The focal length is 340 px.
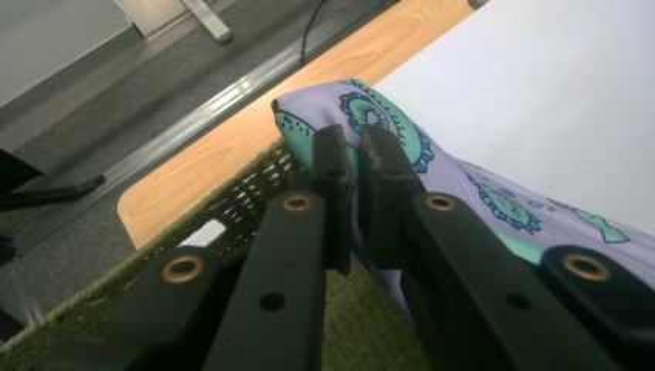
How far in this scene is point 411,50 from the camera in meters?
0.437

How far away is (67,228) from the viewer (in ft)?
3.636

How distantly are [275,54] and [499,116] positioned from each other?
1154 millimetres

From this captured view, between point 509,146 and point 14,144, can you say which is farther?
point 14,144

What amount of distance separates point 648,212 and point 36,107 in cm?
184.6

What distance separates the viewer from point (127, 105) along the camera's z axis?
4.311 ft

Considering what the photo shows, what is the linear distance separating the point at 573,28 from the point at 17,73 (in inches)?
70.50

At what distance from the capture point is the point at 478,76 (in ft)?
1.250

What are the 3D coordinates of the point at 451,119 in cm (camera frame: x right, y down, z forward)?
(13.4, -7.1, 36.2)

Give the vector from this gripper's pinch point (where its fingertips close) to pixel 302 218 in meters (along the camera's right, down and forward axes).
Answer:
(-0.010, 0.012, -0.034)

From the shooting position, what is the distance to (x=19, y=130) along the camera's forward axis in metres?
1.314

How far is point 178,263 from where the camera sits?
0.213 feet

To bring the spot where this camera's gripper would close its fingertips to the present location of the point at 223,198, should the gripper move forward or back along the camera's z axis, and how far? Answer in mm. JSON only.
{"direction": "forward", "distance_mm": 124}

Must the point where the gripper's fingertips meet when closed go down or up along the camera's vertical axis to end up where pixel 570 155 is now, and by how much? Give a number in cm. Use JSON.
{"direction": "up", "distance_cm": 2.5}

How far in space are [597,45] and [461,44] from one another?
148 millimetres

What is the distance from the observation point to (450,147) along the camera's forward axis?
349 millimetres

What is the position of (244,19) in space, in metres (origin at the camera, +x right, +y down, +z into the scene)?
(-0.361, -0.726, 1.456)

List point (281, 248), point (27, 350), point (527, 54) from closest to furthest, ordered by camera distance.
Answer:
1. point (281, 248)
2. point (27, 350)
3. point (527, 54)

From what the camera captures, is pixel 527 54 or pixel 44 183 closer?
pixel 527 54

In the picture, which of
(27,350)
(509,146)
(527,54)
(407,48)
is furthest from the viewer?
(407,48)

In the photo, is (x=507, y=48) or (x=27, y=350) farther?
(x=507, y=48)

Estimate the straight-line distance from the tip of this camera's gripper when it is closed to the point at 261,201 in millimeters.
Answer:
169

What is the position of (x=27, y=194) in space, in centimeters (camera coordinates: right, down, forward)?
(-93.6, 2.6, 103.5)

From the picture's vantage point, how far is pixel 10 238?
1.101 metres

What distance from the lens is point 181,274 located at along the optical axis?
0.209ft

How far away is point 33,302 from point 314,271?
1347 mm

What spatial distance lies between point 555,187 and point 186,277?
1.161ft
